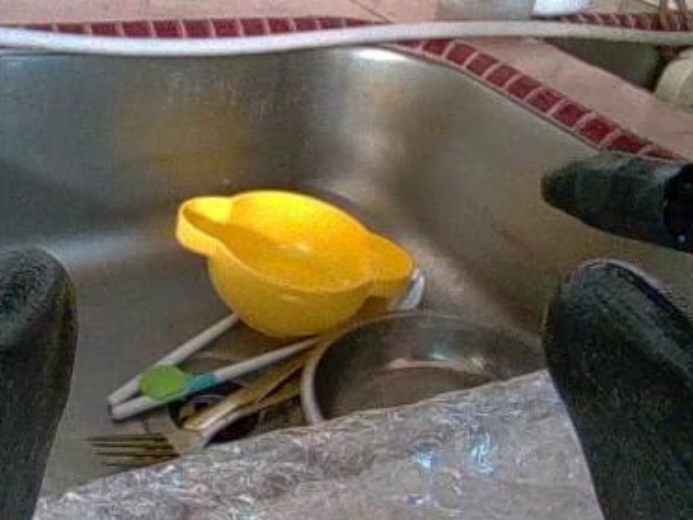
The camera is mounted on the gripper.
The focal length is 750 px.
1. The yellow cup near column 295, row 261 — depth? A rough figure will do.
Roughly 0.47 metres.
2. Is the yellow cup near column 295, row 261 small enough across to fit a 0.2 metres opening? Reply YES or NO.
YES.
